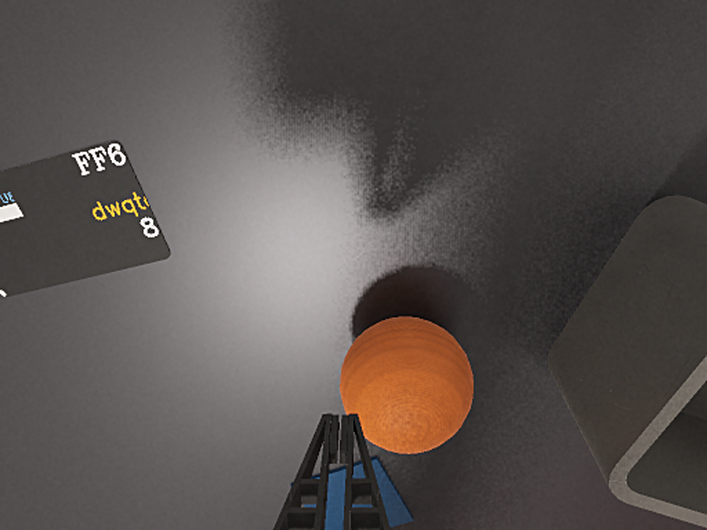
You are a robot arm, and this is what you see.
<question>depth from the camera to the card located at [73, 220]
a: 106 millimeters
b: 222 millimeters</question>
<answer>b: 222 millimeters</answer>
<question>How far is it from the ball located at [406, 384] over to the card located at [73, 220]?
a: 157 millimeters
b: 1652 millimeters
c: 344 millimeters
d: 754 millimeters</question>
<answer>a: 157 millimeters</answer>
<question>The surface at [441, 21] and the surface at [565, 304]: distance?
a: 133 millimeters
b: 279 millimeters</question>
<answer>a: 133 millimeters</answer>
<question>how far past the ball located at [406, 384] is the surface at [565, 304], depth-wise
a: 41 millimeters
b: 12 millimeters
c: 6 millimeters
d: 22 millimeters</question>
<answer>a: 41 millimeters</answer>
